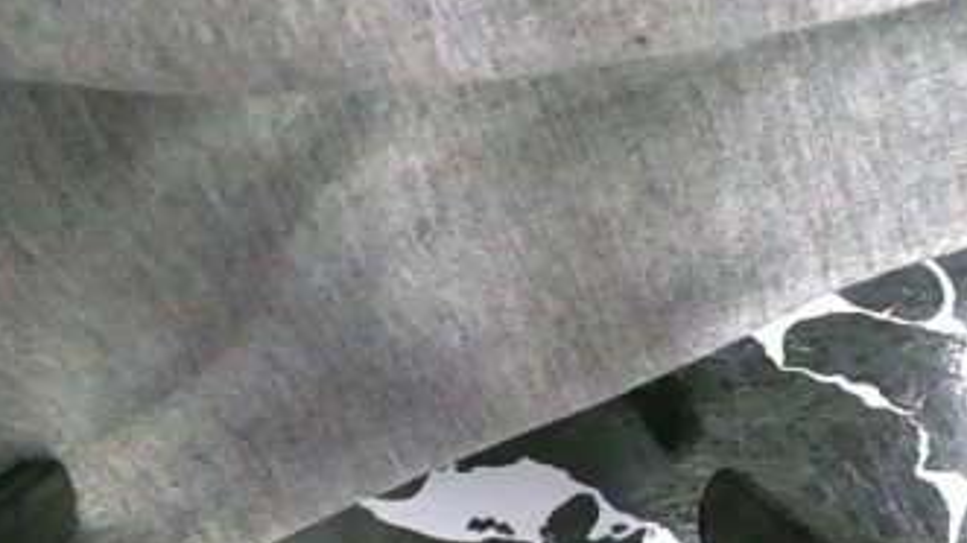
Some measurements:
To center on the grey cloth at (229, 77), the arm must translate left.
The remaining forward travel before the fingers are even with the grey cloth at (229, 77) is 1.8 cm.
